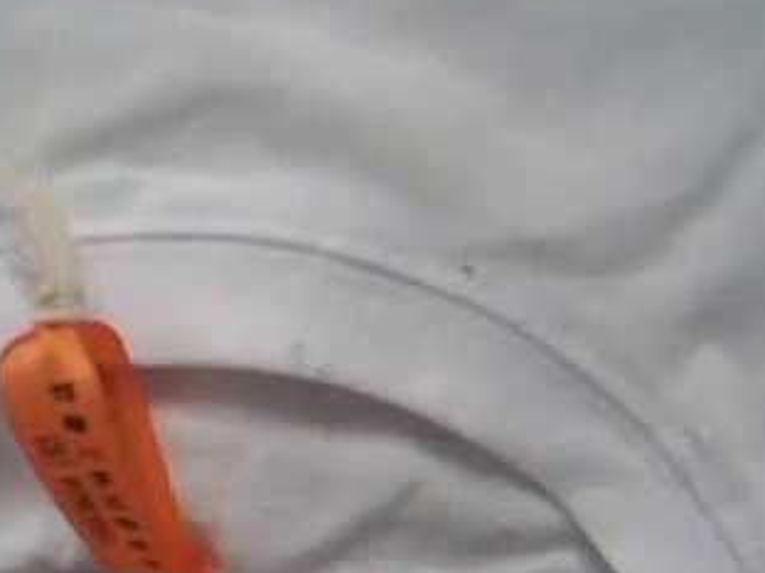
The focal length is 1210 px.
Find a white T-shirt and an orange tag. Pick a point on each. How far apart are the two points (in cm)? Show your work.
White T-shirt: at (581, 266), depth ≈ 17.1 cm
Orange tag: at (75, 397), depth ≈ 15.2 cm
Offset across the image ≈ 7.1 cm
Depth offset = 17.1 − 15.2 = 1.9 cm
Distance = √(offset across the image² + depth offset²) = √(7.1² + 1.9²) = 7.3 cm
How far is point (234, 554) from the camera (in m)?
0.18
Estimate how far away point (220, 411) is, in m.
0.17
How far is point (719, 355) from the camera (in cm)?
17.6
